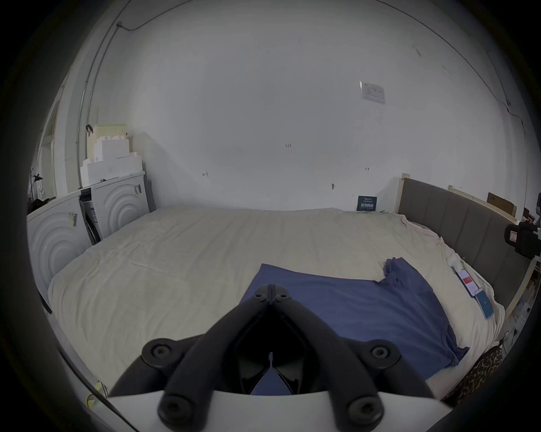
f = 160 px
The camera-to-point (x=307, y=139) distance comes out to one hundred two centimetres.
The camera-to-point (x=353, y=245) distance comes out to sixty-four centimetres.
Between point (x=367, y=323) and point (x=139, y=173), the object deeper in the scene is point (x=139, y=173).
